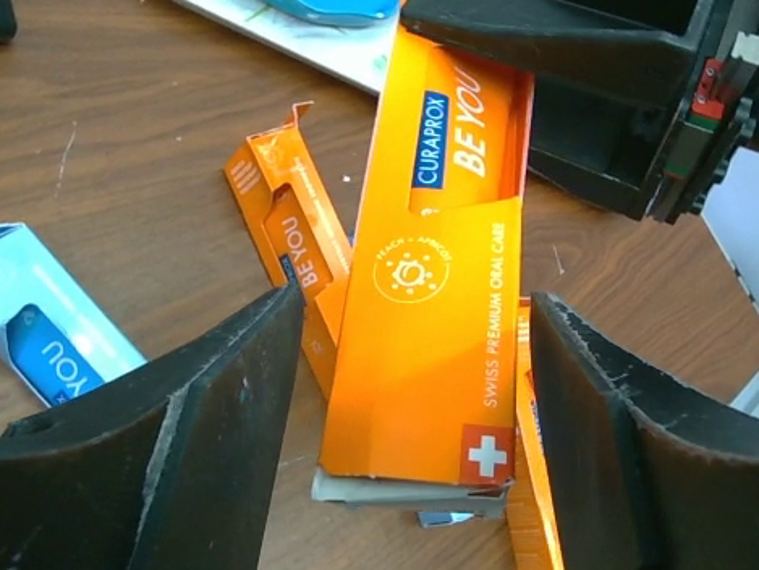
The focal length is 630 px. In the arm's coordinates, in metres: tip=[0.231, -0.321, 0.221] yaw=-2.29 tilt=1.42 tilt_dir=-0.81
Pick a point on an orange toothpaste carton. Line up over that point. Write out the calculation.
Orange toothpaste carton: at (530, 501)
Spot straight below the gripper: (414, 310)
Error right in the image ≈ 0.181 m
Error up in the image ≈ -0.011 m
Image right, in the arm's axes = (cos(yaw), sin(yaw)) = (cos(-2.29), sin(-2.29)) = (-0.659, -0.752)
Image up, in the arm's axes = (-sin(yaw), cos(yaw)) = (0.752, -0.659)
Move = error right · image right + error up · image up = 0.181 · (-0.659, -0.752) + (-0.011) · (0.752, -0.659) = (-0.128, -0.129) m
New position = tip + move = (0.231, -0.321) + (-0.128, -0.129) = (0.103, -0.450) m
Distance to move = √((-0.128)² + (-0.129)²) = 0.182 m
Lined up already (within 0.02 m)? 0.182 ≥ 0.02, so no
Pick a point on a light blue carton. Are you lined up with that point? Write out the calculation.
Light blue carton: at (8, 285)
Spot straight below the gripper: (414, 310)
Error right in the image ≈ -0.094 m
Error up in the image ≈ 0.048 m
Image right, in the arm's axes = (cos(yaw), sin(yaw)) = (cos(-2.29), sin(-2.29)) = (-0.659, -0.752)
Image up, in the arm's axes = (-sin(yaw), cos(yaw)) = (0.752, -0.659)
Move = error right · image right + error up · image up = -0.094 · (-0.659, -0.752) + 0.048 · (0.752, -0.659) = (0.098, 0.039) m
New position = tip + move = (0.231, -0.321) + (0.098, 0.039) = (0.329, -0.282) m
Distance to move = √(0.098² + 0.039²) = 0.105 m
Lined up (within 0.02 m)? 0.105 ≥ 0.02, so no
